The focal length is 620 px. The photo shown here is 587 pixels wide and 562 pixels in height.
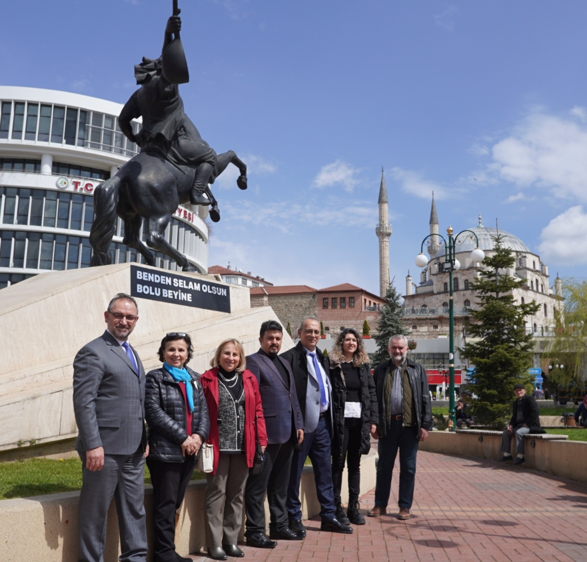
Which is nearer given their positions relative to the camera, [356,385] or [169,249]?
[356,385]

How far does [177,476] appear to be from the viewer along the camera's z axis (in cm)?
437

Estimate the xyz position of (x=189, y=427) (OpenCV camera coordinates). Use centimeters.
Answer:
(-75, 106, 448)

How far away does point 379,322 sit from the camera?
1620 inches

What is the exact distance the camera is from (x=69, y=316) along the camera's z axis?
8.67 m

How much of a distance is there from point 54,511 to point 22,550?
272 millimetres

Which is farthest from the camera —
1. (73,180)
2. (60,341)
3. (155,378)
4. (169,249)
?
(73,180)

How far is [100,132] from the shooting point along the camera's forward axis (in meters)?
41.7

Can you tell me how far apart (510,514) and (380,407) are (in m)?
1.87

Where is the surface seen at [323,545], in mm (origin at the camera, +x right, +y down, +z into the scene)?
(250, 2204, 5184)

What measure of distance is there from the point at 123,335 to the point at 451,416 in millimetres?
17922

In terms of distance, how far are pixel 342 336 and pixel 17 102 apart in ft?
131

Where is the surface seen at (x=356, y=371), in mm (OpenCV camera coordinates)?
(633, 909, 6211)

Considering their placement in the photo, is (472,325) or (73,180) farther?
(73,180)

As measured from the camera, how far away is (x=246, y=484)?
5.22 metres

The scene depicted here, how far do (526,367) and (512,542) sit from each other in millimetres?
21386

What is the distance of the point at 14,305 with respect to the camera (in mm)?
7938

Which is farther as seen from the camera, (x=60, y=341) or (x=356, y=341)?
(x=60, y=341)

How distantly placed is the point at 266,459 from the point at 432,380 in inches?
1898

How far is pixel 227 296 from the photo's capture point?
37.7 ft

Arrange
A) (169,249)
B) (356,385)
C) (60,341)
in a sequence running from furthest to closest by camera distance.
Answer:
(169,249)
(60,341)
(356,385)

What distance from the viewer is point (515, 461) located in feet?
38.3

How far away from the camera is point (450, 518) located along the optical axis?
21.3 ft
